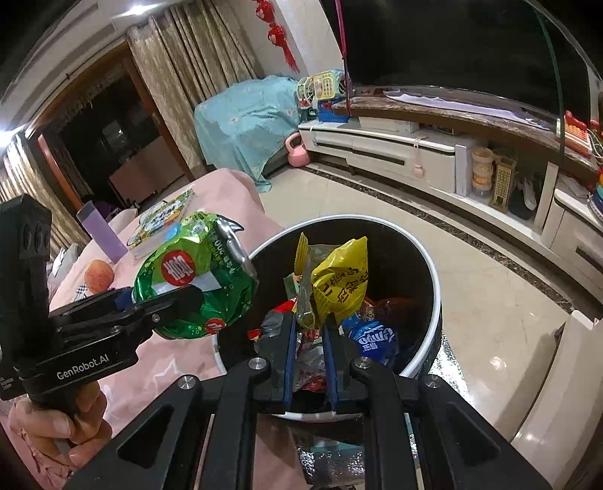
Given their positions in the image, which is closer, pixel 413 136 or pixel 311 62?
pixel 413 136

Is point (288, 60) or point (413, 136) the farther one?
point (288, 60)

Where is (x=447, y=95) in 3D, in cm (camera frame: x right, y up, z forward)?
(59.1, 68.0, 65.1)

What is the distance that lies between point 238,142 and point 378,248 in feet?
4.987

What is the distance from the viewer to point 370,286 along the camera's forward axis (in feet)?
0.901

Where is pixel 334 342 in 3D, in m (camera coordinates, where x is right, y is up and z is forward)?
(0.012, -0.035, 0.092)

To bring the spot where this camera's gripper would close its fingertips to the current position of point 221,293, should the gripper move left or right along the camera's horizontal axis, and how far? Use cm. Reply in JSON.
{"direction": "left", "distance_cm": 5.8}

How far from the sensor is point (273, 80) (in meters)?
1.494

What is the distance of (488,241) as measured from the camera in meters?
0.698

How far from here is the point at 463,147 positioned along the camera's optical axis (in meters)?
0.625

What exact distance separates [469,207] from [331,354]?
0.938 m

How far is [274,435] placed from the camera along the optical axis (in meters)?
0.167

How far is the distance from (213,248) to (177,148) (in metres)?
2.562

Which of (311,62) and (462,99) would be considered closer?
(462,99)

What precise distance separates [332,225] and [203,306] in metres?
0.164

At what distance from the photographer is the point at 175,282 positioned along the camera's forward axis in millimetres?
140

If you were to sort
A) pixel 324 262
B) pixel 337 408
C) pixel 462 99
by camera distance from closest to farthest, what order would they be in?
1. pixel 337 408
2. pixel 324 262
3. pixel 462 99

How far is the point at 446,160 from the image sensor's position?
0.713m

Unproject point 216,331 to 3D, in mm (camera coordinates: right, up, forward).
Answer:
(-63, -51, 149)

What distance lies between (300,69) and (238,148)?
2.690 feet

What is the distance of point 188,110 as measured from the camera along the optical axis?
70.43 inches

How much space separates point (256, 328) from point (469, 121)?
2.801 feet

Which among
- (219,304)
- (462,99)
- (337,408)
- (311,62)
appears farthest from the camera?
(311,62)

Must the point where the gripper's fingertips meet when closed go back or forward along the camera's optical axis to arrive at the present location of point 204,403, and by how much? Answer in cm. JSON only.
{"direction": "back", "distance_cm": 6.8}

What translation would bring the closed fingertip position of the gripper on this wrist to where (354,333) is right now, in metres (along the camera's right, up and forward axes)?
(0.050, -0.043, 0.107)

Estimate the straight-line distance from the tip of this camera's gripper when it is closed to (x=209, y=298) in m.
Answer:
0.068

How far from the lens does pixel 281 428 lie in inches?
7.06
